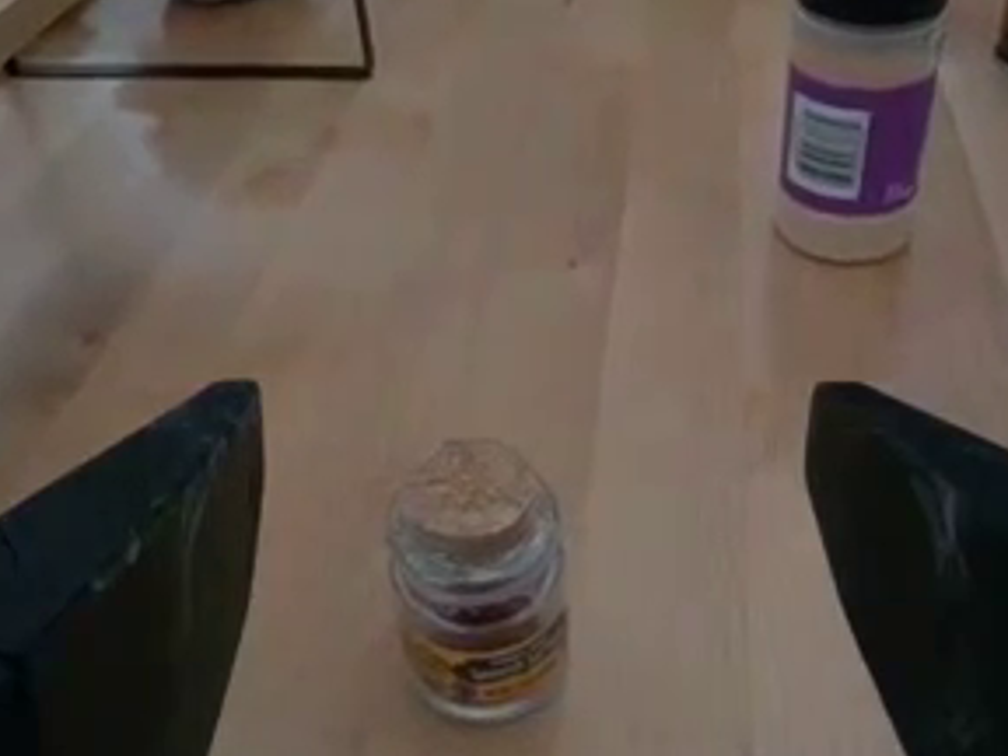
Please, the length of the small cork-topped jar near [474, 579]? 6.6 centimeters
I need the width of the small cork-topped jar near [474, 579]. 3.7 centimeters
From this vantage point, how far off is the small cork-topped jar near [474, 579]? 24.0 centimeters
